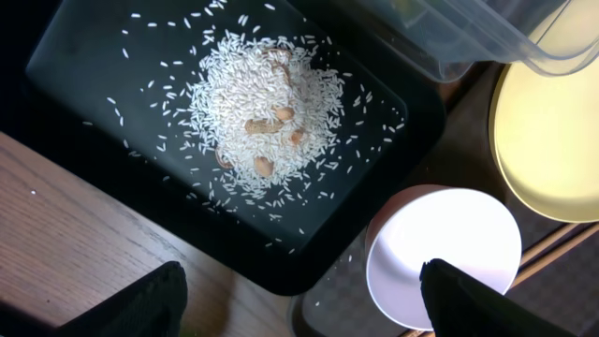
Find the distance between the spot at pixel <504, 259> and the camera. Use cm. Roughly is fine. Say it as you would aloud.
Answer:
Twenty-four centimetres
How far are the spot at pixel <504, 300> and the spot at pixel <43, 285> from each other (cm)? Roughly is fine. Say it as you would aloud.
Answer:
Thirty-four centimetres
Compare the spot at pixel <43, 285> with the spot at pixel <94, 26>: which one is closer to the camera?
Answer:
The spot at pixel <94, 26>
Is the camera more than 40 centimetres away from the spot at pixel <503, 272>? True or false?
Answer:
False
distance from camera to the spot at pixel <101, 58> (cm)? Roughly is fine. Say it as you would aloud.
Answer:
Twenty-one centimetres
